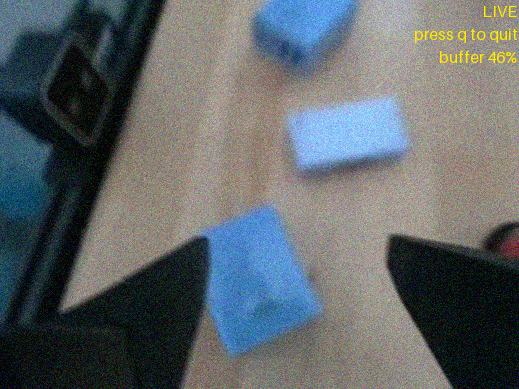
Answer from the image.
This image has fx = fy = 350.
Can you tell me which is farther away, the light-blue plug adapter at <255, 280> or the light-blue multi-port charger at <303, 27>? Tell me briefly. The light-blue multi-port charger.
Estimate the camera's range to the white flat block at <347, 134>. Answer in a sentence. That's 19.4 cm.
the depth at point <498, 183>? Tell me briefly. Close to 19.7 cm.
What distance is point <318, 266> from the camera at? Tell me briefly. 18.4 cm from the camera.
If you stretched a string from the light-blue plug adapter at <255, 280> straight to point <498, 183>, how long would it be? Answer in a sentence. That's roughly 15.2 cm.
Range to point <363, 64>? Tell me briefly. 23.1 cm, roughly.
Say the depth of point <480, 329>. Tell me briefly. Maybe 6.6 cm.
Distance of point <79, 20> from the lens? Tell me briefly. 19.8 cm, roughly.
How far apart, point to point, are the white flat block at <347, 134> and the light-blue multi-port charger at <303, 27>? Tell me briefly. Around 7.2 cm, point to point.
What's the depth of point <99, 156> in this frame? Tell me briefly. About 20.8 cm from the camera.
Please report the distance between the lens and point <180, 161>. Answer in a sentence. I'd estimate 21.0 cm.
